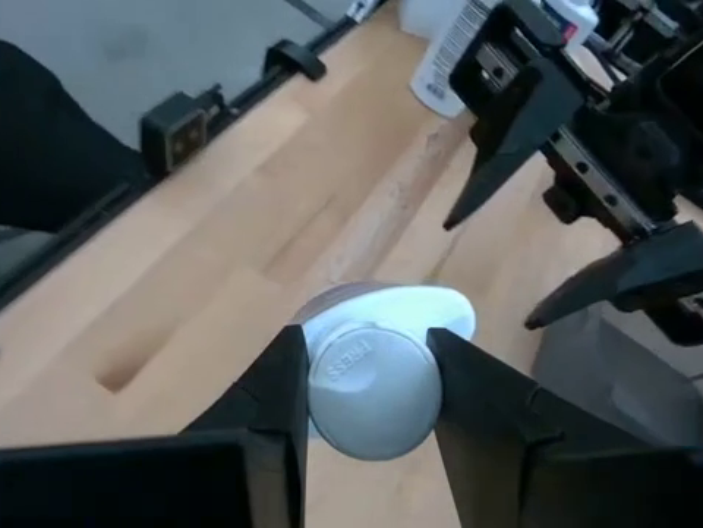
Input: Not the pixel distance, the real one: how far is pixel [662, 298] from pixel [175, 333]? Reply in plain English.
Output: Estimated: 28.2 cm.
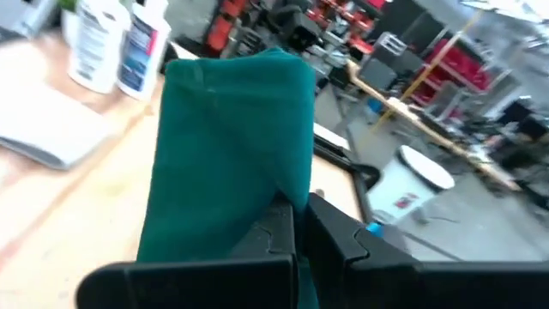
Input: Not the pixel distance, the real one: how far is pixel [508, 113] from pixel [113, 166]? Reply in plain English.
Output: Estimated: 556.8 cm.
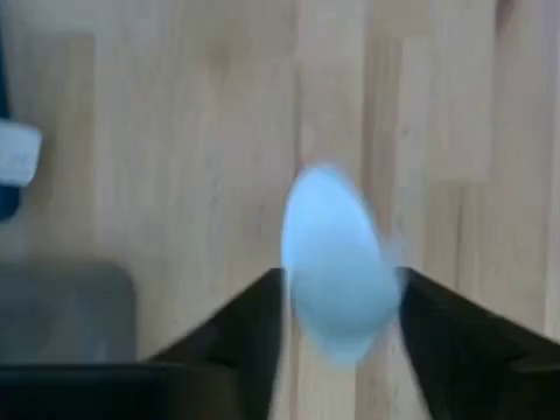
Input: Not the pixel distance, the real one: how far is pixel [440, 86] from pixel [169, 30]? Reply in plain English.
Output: Estimated: 19.1 cm.
